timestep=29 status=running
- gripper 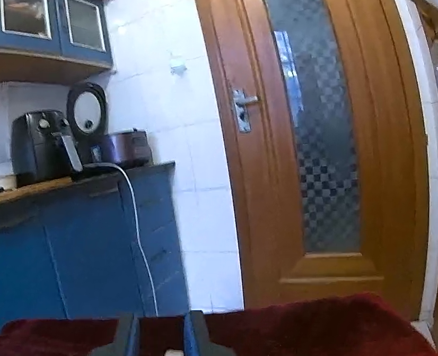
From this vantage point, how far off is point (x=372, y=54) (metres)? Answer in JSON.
{"result_m": 1.16}

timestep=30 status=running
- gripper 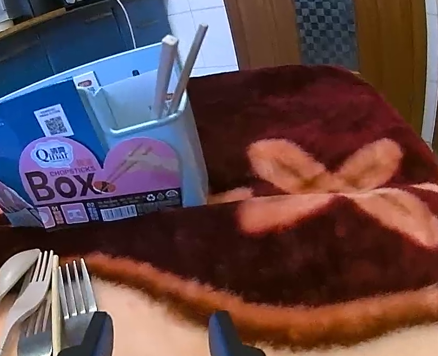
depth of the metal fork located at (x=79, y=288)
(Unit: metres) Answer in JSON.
{"result_m": 0.17}

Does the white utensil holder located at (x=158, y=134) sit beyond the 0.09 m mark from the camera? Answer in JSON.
{"result": true}

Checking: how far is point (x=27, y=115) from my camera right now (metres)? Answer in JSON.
{"result_m": 0.18}

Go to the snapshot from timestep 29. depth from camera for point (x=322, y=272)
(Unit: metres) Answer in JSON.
{"result_m": 1.33}

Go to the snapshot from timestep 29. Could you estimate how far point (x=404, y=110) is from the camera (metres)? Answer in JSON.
{"result_m": 1.15}

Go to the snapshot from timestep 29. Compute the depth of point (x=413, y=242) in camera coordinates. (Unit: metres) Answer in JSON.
{"result_m": 1.19}

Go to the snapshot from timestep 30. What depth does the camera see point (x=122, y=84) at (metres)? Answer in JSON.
{"result_m": 0.24}

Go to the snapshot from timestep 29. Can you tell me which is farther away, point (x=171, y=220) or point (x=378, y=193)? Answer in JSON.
{"result": "point (x=171, y=220)"}

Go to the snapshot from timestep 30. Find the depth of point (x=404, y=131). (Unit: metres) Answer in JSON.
{"result_m": 0.28}

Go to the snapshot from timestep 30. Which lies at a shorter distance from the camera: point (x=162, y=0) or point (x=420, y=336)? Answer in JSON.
{"result": "point (x=420, y=336)"}

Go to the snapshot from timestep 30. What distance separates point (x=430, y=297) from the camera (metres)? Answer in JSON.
{"result_m": 0.14}

